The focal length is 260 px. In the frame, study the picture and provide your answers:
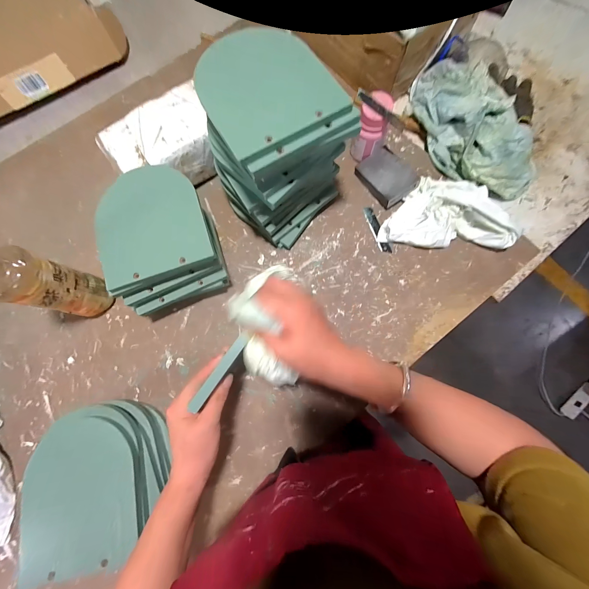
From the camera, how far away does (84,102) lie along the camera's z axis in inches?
23.53

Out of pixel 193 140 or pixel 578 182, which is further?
pixel 578 182

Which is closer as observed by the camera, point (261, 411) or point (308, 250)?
point (261, 411)

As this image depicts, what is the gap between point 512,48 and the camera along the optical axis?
2.048 ft

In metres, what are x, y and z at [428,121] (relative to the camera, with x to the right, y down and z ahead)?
(0.258, -0.334, 0.499)

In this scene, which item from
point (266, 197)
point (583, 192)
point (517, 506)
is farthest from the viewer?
point (583, 192)

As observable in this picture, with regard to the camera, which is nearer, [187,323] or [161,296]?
[161,296]

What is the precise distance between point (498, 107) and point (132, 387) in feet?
2.546

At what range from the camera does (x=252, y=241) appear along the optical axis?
1.595 feet

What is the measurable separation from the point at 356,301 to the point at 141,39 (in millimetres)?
816

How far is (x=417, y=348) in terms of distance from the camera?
0.423m

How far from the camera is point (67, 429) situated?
361 mm

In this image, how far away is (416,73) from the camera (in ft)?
1.774

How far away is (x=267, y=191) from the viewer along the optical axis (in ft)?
1.116

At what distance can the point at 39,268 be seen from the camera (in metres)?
0.325

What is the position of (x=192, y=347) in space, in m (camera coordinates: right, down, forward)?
(-0.174, 0.090, 0.441)

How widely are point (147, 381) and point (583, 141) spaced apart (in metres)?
0.975

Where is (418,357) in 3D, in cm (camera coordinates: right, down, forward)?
(20.0, 10.1, 41.8)

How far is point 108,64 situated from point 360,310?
777 mm

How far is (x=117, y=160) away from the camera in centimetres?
41.9

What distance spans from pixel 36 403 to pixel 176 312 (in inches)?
10.62

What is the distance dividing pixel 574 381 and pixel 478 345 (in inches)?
15.23

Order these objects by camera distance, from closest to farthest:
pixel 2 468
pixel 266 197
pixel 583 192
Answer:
pixel 266 197, pixel 2 468, pixel 583 192
